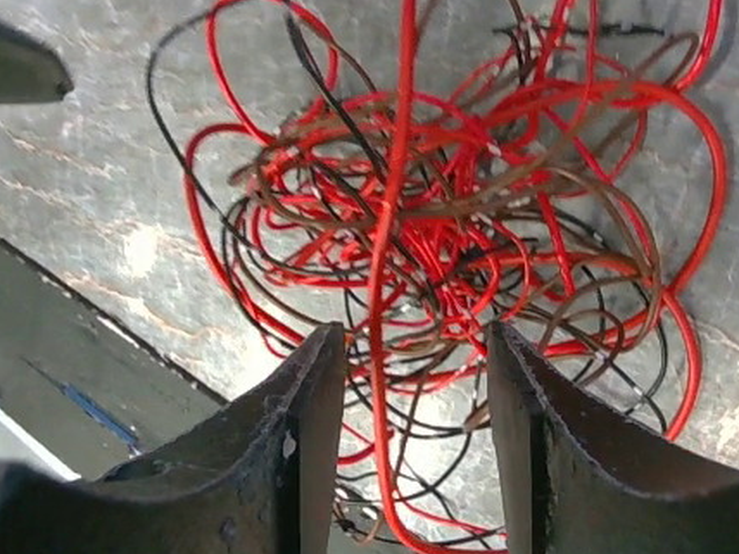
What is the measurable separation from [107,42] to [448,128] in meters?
0.17

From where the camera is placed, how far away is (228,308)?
301 mm

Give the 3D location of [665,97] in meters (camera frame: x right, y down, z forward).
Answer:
(0.079, -0.048, 0.172)

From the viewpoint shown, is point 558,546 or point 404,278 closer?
point 558,546

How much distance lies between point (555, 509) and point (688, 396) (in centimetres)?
13.9

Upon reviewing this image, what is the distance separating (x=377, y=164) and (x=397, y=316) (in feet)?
0.18

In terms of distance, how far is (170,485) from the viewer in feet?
0.23

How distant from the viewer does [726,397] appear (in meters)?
0.19

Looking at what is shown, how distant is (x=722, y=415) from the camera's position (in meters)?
0.19

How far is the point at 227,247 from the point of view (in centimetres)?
28.2

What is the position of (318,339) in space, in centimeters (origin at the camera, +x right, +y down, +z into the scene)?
(-1.0, 1.2, 13.6)

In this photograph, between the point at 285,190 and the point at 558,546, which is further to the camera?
the point at 285,190

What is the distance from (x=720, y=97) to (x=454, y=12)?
0.270 feet

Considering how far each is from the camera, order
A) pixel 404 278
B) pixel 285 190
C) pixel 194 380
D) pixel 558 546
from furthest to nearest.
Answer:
pixel 194 380 > pixel 285 190 > pixel 404 278 > pixel 558 546

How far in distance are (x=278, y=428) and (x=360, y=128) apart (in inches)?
6.08

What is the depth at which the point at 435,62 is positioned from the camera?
21.2cm

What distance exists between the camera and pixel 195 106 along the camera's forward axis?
0.911 feet

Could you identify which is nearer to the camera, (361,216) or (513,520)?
(513,520)

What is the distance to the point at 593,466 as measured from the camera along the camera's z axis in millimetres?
71

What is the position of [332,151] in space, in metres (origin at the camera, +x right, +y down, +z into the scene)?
(-0.013, -0.045, 0.243)

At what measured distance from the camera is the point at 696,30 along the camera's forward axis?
167 millimetres

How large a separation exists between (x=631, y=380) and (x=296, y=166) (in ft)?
0.44

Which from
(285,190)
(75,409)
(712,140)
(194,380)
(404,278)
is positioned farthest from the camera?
(75,409)
